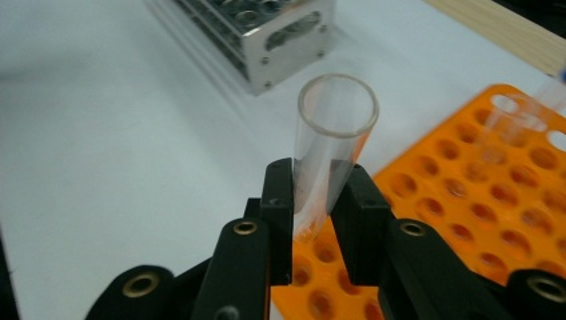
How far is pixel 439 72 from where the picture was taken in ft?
0.988

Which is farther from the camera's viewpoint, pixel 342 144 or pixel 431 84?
pixel 431 84

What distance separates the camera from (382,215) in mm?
72

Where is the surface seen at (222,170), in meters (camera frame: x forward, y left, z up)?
(0.261, 0.054, -0.009)

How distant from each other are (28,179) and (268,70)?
0.247m

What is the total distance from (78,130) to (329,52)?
0.904 ft

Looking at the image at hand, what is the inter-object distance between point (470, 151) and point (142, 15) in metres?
0.401

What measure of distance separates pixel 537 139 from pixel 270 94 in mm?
222

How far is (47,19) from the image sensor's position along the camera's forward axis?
378mm

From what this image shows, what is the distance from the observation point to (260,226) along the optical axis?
7.0 cm

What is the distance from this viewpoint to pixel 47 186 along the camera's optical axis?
26.3 centimetres

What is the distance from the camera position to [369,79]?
0.302 meters

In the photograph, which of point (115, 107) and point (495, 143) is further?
point (115, 107)

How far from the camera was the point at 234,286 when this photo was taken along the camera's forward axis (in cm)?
5.2

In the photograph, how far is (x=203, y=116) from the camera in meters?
0.291

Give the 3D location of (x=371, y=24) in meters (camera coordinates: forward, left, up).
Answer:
(0.341, -0.105, 0.160)

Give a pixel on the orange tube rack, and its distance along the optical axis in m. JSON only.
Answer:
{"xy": [481, 220], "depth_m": 0.183}
